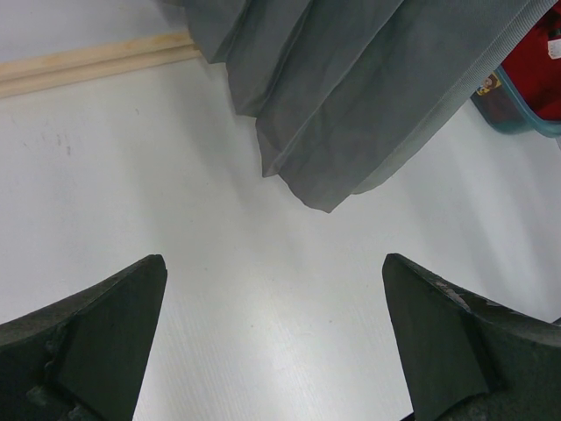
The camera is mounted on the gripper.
Q1. Depth to the point at column 224, row 291, please.
A1. Around 17 in.

Q2. between the point at column 223, row 346 and the point at column 475, row 242 which is further from camera
A2. It would be the point at column 475, row 242.

Q3. Tell me the distance from the viewpoint to the point at column 437, row 167.
A3. Looks like 23 in.

Q4. Estimate, in the real 3D scene, the distance from the point at column 223, row 346 to the point at column 475, row 242.
A4. Around 16 in.

